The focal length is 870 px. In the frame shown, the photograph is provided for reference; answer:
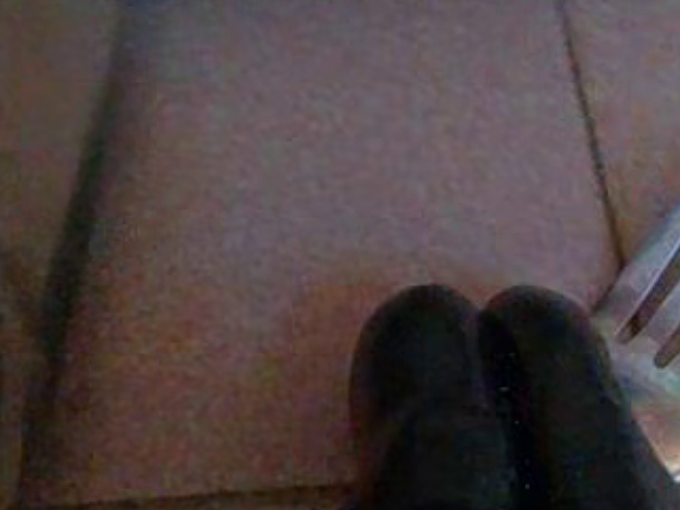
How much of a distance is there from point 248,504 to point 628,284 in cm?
5.6

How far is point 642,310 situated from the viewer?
0.107 m

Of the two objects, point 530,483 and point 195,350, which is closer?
point 530,483

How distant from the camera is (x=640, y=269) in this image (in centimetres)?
11.1

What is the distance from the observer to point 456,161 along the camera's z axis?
129mm

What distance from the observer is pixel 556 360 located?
0.254ft

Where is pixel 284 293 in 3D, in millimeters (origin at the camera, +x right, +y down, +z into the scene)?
(-7, 5, 115)

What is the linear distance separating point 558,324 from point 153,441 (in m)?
0.050

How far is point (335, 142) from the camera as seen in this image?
133 mm

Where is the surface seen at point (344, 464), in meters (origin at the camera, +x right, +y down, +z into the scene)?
(0.001, 0.024, 0.097)

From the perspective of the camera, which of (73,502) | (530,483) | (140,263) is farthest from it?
(140,263)

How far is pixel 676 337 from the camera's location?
103 millimetres

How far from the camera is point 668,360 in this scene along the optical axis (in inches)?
3.96

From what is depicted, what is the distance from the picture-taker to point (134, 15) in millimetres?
155

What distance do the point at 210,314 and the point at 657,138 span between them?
7.2 centimetres

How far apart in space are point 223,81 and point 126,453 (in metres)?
0.067

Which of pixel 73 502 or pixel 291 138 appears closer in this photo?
pixel 73 502
